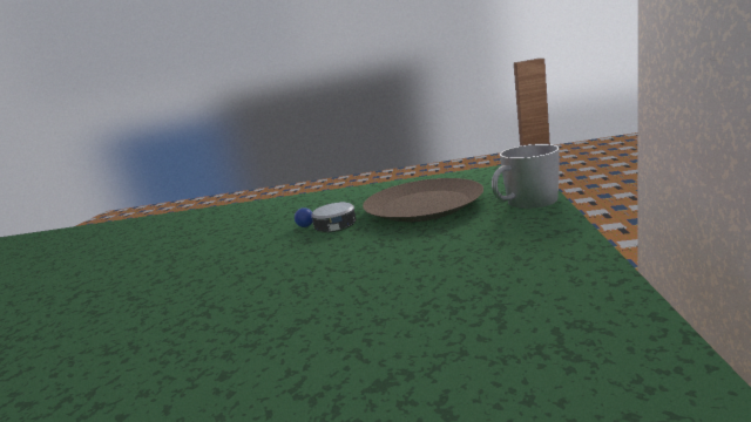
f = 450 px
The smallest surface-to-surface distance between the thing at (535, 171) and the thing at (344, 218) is 27 centimetres.
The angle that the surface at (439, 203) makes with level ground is 1 deg.
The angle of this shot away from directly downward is 72 deg.
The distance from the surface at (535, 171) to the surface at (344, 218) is 35 centimetres.
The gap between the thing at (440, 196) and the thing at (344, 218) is 2 centimetres.
